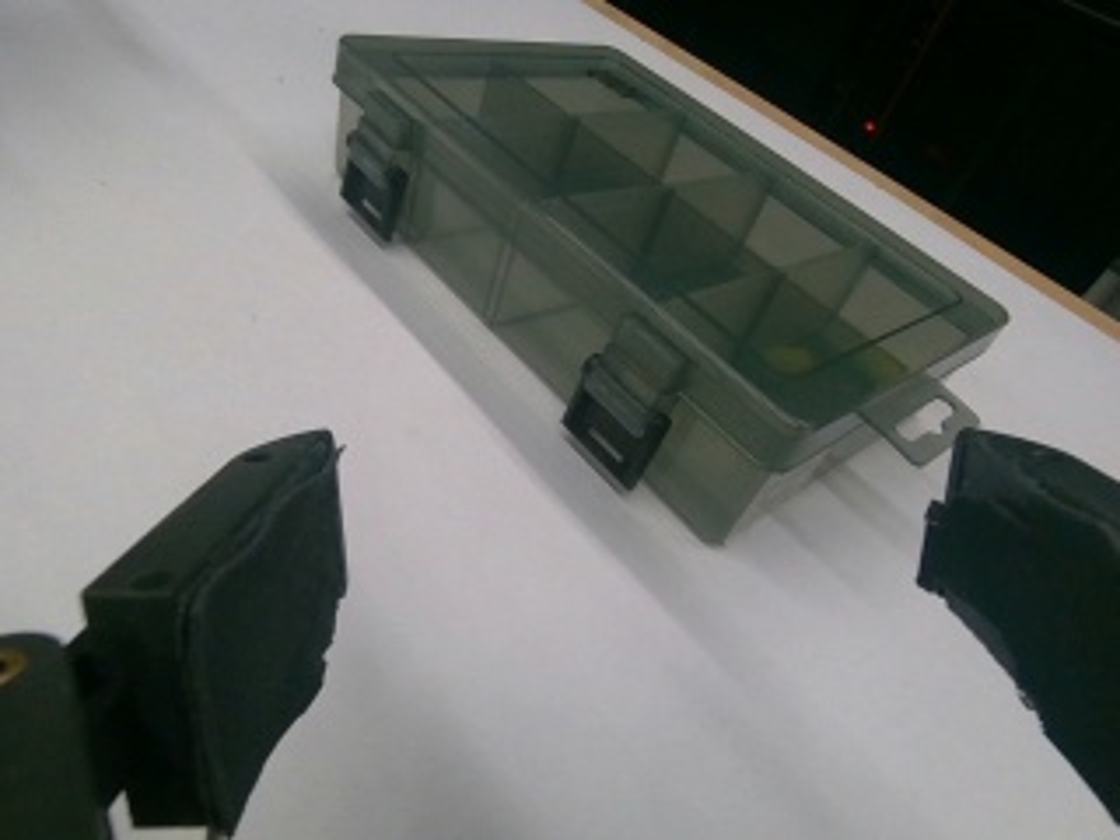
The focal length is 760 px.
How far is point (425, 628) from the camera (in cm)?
15.4
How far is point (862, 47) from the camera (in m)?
1.63
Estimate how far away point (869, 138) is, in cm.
195.5
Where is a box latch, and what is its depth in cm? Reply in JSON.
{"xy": [617, 421], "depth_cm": 18.8}
